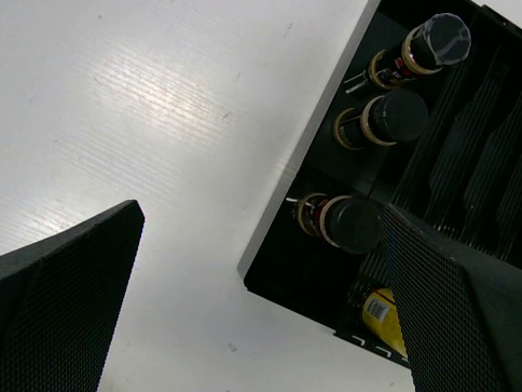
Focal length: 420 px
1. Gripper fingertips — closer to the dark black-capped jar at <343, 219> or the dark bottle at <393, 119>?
dark black-capped jar
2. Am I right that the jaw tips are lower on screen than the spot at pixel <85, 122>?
yes
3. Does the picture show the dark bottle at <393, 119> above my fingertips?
yes
